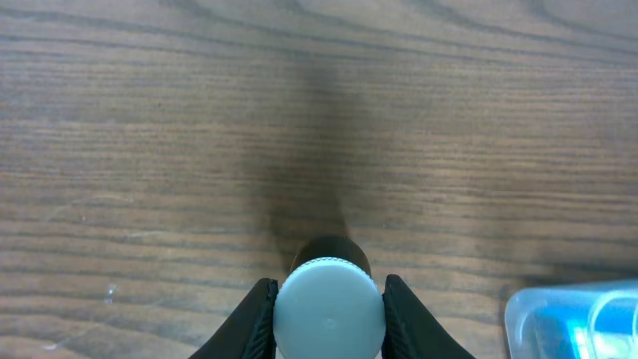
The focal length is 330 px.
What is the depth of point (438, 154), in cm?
21.4
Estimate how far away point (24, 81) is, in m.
0.211
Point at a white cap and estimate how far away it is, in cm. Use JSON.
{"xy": [329, 325], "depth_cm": 8.4}
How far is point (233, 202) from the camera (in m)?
0.198
